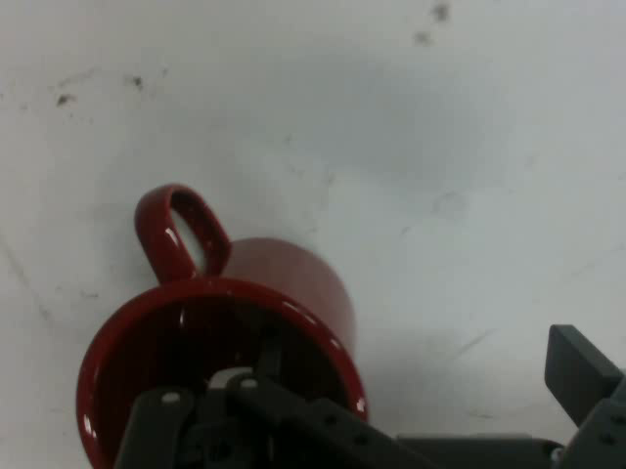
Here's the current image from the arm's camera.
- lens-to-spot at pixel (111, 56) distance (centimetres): 26.7
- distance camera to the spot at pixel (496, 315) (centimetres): 27.9
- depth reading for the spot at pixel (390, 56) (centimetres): 25.9
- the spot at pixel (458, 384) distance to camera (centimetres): 28.8
